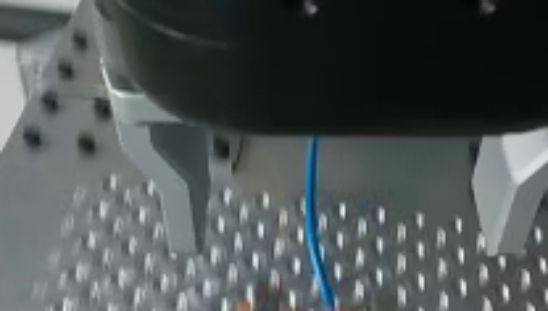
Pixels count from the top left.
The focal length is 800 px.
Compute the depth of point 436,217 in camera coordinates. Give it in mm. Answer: 411 mm
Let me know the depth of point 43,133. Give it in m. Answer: 0.442 m
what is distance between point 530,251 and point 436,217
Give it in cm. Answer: 5.0 cm
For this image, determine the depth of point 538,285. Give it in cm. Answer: 38.0 cm
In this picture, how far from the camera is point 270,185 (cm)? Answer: 42.1 cm
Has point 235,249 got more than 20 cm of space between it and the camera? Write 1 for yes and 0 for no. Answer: 1
